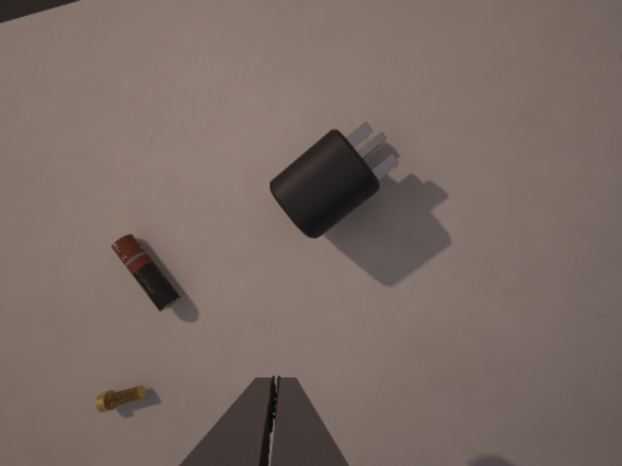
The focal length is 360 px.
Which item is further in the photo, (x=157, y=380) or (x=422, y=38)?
(x=157, y=380)

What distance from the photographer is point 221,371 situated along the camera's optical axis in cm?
22.4

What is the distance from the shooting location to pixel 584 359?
189 mm

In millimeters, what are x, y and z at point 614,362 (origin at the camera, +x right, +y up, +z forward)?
(160, -68, 187)

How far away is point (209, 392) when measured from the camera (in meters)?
0.23

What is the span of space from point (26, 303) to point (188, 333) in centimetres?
12.0

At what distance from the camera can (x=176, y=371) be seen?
0.751ft

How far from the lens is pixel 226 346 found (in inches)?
8.75

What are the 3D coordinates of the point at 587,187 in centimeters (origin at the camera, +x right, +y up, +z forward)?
(14.3, 2.4, 18.4)

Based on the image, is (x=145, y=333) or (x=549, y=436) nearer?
(x=549, y=436)

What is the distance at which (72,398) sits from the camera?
24.3 centimetres

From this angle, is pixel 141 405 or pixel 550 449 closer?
pixel 550 449

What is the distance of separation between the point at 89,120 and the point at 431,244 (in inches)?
8.87

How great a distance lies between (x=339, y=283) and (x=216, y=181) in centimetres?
9.6

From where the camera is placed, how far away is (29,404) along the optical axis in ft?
0.82

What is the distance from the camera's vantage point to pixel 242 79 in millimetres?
210

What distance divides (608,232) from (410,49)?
0.464 ft
